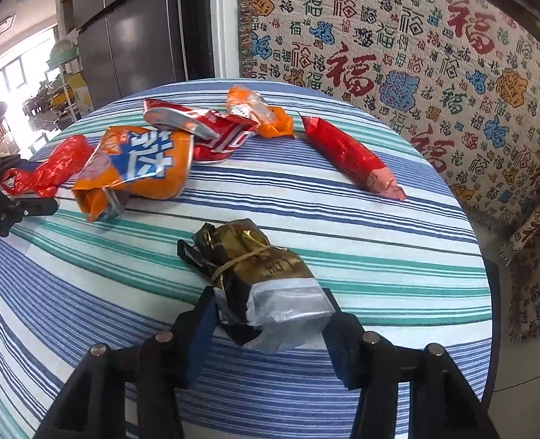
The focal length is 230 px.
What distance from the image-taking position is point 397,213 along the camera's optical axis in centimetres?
17.0

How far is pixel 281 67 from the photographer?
492 millimetres

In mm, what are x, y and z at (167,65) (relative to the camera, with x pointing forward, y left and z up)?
(563, 319, 495)

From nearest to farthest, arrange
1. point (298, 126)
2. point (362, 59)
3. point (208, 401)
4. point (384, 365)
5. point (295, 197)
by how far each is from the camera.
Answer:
point (384, 365)
point (208, 401)
point (295, 197)
point (298, 126)
point (362, 59)

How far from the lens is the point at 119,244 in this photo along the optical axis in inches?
5.42

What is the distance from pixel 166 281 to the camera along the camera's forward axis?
124 mm

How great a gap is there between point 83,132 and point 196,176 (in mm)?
270

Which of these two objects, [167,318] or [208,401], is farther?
[167,318]

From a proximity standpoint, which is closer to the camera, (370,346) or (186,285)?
(370,346)

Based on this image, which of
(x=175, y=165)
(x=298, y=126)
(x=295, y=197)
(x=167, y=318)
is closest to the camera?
(x=167, y=318)

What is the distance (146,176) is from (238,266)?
0.080m

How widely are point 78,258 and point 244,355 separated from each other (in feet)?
0.455

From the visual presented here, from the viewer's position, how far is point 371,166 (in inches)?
6.69

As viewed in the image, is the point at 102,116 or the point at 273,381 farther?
the point at 102,116

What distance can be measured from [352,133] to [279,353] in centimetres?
24.5

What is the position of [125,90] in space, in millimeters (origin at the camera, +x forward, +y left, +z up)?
(727, 607, 558)

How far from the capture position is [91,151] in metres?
0.195

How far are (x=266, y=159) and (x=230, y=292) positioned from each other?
0.140 m

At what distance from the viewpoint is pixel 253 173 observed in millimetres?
190

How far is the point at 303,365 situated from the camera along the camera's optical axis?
98 mm

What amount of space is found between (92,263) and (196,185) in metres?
0.102

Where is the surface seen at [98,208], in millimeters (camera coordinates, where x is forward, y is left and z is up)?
(122, 112, 8)

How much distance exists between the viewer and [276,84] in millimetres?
356
